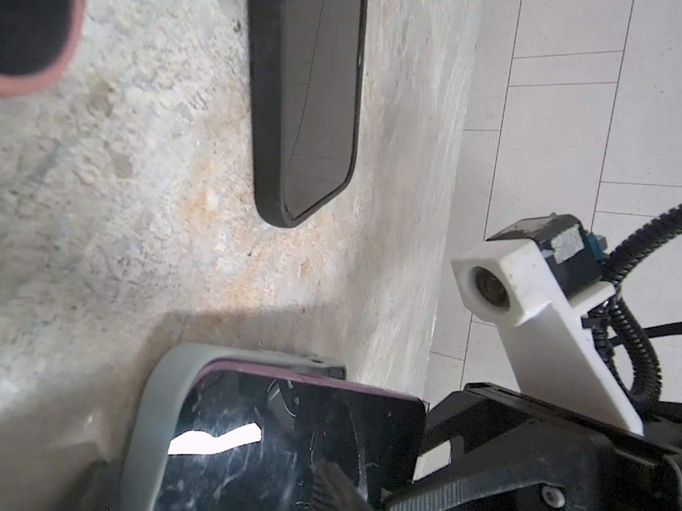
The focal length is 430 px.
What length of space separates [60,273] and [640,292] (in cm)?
75.7

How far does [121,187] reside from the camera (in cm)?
8.0

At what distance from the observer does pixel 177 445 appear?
93 mm

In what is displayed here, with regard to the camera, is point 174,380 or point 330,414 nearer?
point 174,380

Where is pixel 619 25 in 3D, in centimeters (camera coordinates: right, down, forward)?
(34.7, -28.6, 68.1)

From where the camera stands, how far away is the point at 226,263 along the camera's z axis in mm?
125

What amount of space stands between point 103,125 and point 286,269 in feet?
0.333

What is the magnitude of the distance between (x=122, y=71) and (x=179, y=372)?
0.065m

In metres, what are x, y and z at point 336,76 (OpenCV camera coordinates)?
(-0.003, -0.061, 0.160)

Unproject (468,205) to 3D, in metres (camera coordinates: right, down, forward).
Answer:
(0.182, -0.073, 0.742)

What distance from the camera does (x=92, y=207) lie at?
0.074 m

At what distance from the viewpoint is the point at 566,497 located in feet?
0.650

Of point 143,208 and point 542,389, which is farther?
point 542,389

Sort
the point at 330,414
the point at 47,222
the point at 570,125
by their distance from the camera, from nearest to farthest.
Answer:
the point at 47,222 < the point at 330,414 < the point at 570,125

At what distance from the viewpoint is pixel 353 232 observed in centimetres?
24.3

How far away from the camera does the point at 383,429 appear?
0.622ft

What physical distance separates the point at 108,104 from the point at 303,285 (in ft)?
0.402

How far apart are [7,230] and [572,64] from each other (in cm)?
77.1

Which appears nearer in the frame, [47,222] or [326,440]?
[47,222]

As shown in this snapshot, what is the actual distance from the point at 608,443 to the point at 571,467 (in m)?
0.023

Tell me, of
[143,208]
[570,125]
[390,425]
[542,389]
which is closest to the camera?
[143,208]

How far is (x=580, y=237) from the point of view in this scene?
0.709 feet

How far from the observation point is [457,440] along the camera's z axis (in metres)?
0.236
